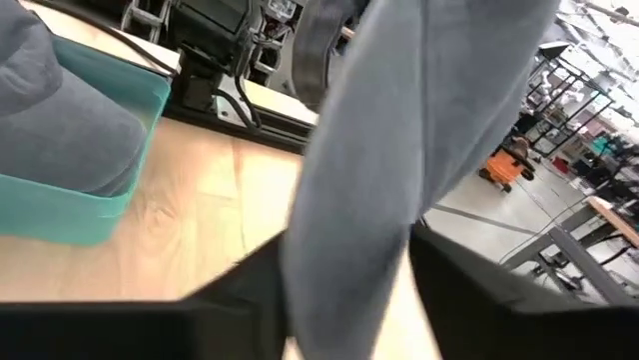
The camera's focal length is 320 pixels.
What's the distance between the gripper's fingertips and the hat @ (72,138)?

0.256 metres.

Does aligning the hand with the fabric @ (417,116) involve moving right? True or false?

True.

